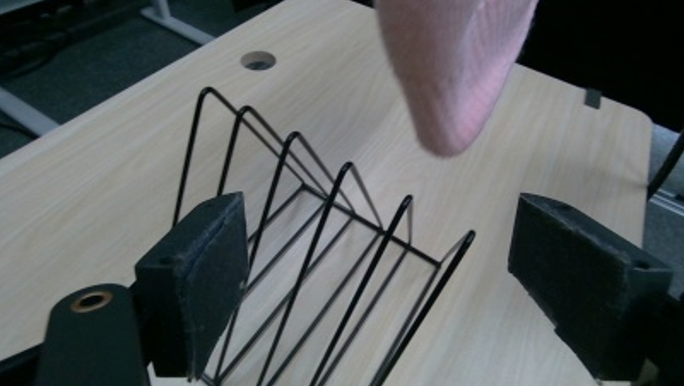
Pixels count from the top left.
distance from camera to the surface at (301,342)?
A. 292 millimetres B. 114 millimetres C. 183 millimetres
A. 292 millimetres
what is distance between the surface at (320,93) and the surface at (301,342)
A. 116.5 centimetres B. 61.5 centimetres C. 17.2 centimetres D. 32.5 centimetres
D. 32.5 centimetres
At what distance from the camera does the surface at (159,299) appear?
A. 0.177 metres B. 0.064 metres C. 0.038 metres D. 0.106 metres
B. 0.064 metres
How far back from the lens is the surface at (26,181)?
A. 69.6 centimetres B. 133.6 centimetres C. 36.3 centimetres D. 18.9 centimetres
C. 36.3 centimetres
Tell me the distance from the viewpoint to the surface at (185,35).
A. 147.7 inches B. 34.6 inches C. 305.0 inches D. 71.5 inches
D. 71.5 inches
